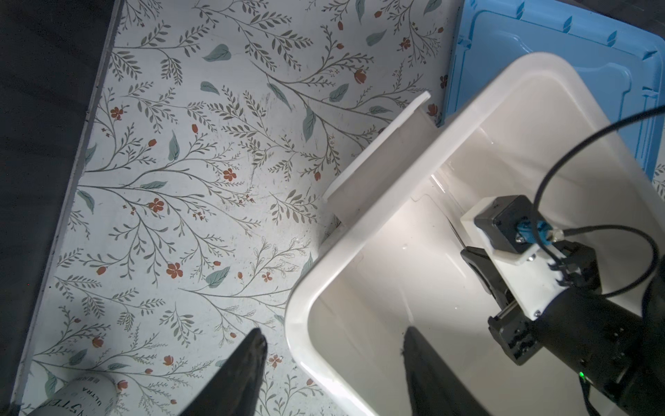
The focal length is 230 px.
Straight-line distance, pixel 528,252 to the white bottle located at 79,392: 17.5 inches.
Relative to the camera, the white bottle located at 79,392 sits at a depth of 9.7 inches.
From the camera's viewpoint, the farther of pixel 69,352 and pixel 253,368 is pixel 69,352.
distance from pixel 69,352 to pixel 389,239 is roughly 15.9 inches
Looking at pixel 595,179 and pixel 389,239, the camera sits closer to pixel 595,179.
